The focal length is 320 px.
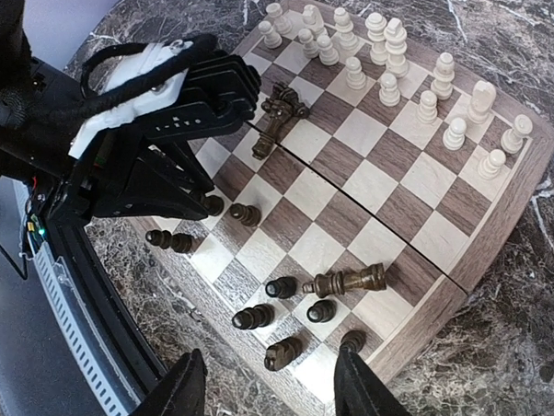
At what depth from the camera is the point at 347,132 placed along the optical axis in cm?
22.7

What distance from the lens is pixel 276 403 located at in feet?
0.74

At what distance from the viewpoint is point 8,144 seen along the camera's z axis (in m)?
0.12

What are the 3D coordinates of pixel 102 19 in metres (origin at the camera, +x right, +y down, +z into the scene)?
(-0.341, -0.371, 0.479)

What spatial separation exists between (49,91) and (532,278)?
0.33 meters

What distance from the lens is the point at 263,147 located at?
0.781 feet

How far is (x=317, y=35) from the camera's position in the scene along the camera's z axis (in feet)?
0.80

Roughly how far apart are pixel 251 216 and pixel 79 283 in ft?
0.86

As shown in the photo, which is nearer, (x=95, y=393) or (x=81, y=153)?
(x=81, y=153)

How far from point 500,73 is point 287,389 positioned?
1.029 ft

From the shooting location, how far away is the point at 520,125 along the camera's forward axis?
154 millimetres

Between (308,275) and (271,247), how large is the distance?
3.5 centimetres

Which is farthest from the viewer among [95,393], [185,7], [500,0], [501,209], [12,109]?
[185,7]

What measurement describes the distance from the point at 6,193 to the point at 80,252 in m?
0.34

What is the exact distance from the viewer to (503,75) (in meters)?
0.21

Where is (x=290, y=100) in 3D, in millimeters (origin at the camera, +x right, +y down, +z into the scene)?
(11, -84, 237)

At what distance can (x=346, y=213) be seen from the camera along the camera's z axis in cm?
21.5

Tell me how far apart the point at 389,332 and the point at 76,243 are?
37.1 centimetres

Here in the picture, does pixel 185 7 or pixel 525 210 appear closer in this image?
pixel 525 210

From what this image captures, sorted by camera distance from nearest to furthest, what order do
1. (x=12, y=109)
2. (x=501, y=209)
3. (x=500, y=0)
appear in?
(x=12, y=109), (x=501, y=209), (x=500, y=0)

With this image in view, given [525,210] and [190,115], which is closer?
[190,115]

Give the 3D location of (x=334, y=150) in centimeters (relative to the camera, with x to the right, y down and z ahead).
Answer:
(4.2, -4.2, 22.8)

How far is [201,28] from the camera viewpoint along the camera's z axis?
35.3cm
